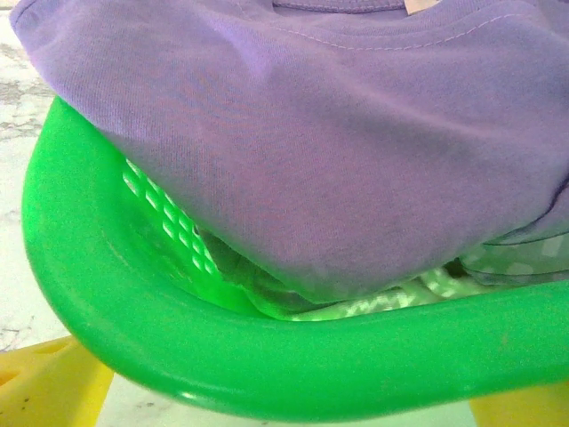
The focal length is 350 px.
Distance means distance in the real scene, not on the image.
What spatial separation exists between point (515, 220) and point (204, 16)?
0.13 m

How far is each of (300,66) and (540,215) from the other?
8.6cm

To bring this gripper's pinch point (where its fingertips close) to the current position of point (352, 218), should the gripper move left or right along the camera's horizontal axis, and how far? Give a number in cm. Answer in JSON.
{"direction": "right", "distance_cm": 1.8}

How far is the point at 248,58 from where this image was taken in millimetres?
120

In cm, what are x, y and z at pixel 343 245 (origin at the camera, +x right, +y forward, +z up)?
(1.5, 9.1, -0.8)

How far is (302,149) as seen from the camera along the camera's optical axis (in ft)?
0.34

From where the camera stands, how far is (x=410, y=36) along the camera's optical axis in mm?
141

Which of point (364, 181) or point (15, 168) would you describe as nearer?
point (364, 181)

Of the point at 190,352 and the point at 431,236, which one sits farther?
the point at 431,236

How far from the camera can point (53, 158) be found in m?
0.08

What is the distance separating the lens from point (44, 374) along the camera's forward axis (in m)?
0.07

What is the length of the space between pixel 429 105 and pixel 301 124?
46 mm

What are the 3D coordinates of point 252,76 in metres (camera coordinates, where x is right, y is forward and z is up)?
(-0.010, 0.116, 0.047)

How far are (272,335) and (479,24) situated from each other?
14.9cm

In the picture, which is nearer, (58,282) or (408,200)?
(58,282)

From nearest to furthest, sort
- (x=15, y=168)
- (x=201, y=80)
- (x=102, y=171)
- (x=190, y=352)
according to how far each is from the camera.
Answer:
(x=190, y=352) → (x=102, y=171) → (x=201, y=80) → (x=15, y=168)

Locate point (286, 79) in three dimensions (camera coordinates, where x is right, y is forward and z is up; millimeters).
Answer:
(1, 113, 44)

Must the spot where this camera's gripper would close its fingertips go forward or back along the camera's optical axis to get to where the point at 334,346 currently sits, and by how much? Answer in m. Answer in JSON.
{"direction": "back", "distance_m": 0.034}

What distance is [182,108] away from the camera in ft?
0.34

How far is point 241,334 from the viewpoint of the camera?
2.42 inches

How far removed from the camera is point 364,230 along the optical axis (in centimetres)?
9.4

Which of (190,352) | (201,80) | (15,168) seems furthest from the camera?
(15,168)

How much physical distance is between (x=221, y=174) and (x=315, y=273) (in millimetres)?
36

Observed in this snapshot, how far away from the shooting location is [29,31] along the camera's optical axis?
121mm

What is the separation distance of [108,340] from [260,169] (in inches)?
2.25

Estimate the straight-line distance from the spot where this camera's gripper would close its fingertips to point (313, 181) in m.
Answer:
0.05

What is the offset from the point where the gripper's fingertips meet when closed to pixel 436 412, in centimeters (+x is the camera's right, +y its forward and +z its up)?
(5.9, 4.3, -4.1)
